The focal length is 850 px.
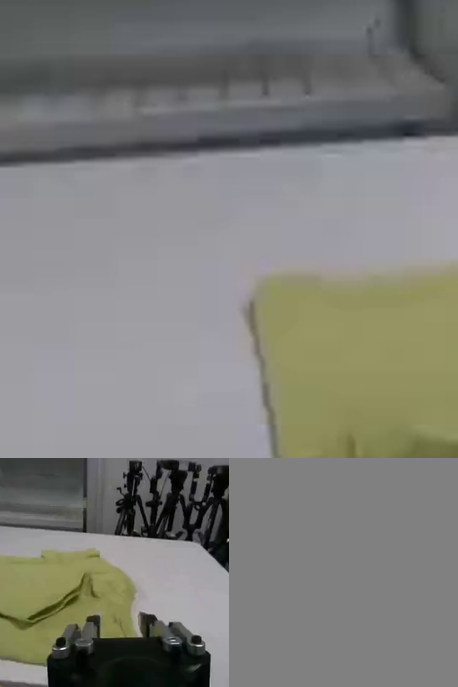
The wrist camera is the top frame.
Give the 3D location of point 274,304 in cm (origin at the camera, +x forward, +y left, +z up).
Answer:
(45.6, -2.5, -4.1)

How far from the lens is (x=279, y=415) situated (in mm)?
365

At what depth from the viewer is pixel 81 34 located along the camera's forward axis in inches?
57.89

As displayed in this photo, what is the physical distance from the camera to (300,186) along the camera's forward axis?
2.090 ft

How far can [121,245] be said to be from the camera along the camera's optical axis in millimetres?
563

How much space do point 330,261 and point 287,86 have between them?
29.47 inches

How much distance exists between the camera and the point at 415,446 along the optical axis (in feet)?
1.057

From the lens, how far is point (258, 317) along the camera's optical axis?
0.444m

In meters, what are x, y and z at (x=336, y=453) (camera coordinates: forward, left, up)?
(0.336, -0.043, -0.092)

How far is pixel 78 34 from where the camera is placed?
1.470m

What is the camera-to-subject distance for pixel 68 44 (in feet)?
4.833

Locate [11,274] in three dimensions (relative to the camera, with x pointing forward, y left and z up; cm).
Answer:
(53.3, 13.3, -2.9)

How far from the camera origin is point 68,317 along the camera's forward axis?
0.473 metres

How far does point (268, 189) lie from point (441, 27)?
0.653 metres
